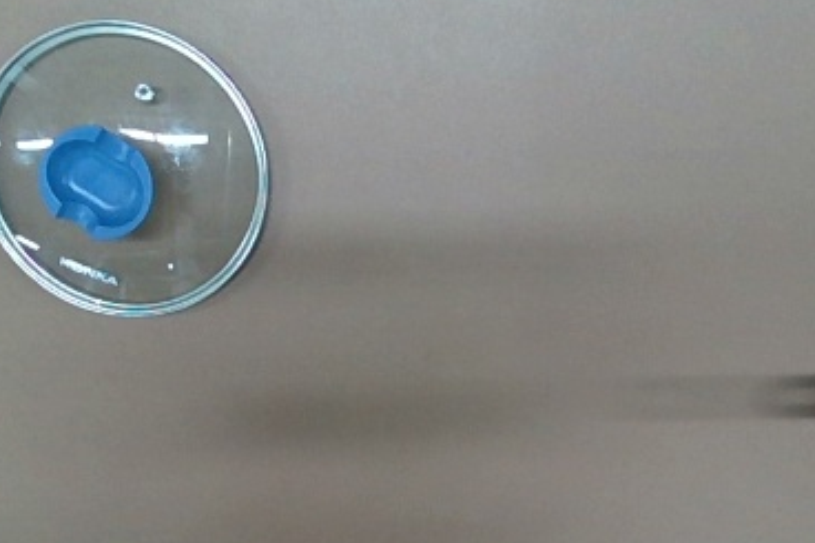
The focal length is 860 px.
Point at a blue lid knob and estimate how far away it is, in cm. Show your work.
Pixel: (94, 178)
Opposite edges: (47, 152), (146, 210)
Span in the image = √((146 - 47)² + (210 - 152)²) = 115 px
Real span ≈ 6.0 cm
Depth = focal length × real span / span in the image = 860 × 6.0 / 115 = 44.9 cm
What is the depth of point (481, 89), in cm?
49.3
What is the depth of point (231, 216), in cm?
51.3
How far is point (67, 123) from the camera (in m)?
0.49
